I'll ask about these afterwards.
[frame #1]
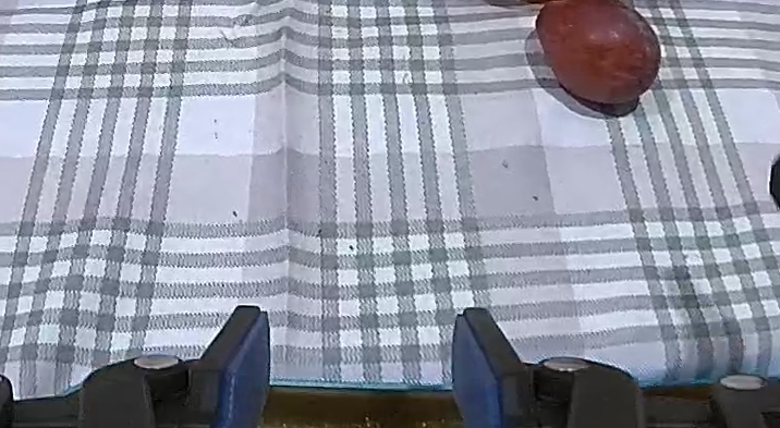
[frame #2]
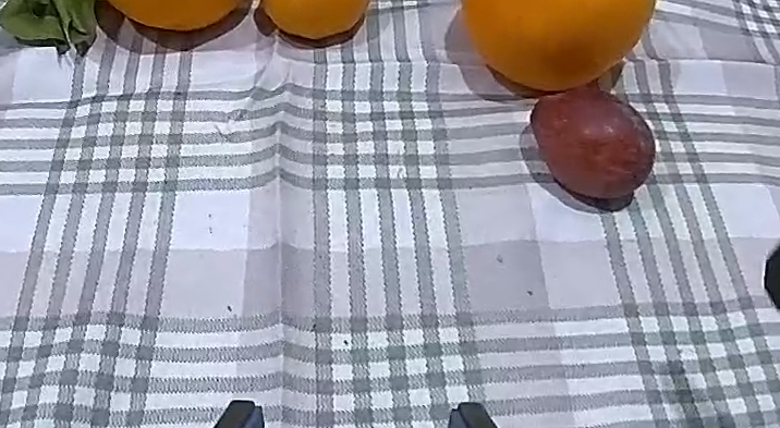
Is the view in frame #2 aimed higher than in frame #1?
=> yes
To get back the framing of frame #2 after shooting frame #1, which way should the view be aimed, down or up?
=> up
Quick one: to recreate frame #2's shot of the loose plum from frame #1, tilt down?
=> no
